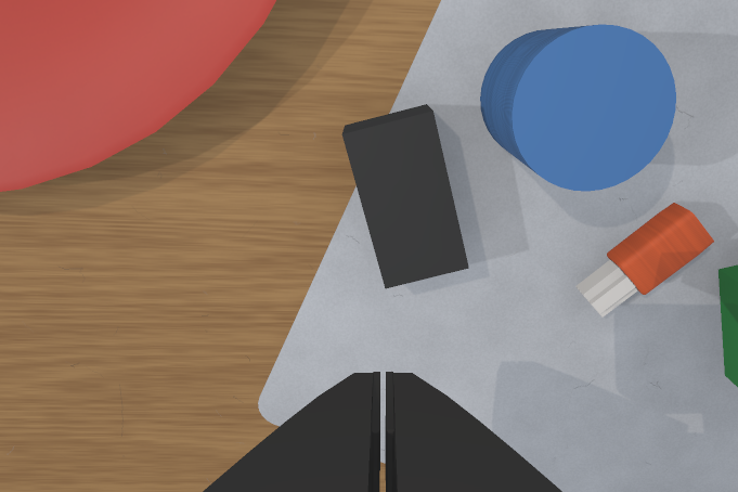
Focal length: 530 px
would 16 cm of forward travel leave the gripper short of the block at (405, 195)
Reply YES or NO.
NO.
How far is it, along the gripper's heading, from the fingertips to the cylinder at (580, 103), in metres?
0.047 m.
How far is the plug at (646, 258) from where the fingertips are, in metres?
0.112 m.
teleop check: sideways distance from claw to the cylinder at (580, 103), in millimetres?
49 mm right.
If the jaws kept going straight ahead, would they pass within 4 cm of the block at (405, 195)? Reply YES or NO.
YES.
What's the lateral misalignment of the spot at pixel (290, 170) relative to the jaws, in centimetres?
3.0 cm left.
